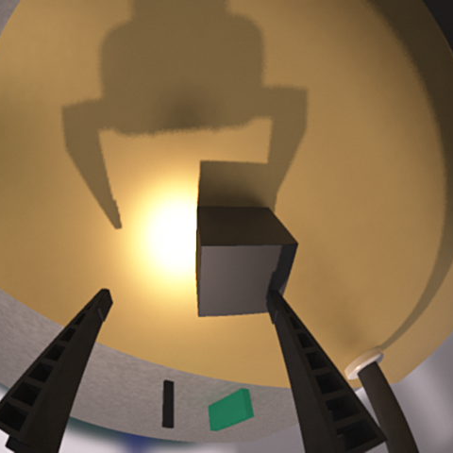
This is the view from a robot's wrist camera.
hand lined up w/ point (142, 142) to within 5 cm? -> no
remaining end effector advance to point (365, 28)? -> 5.1 cm
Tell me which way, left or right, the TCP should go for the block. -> right
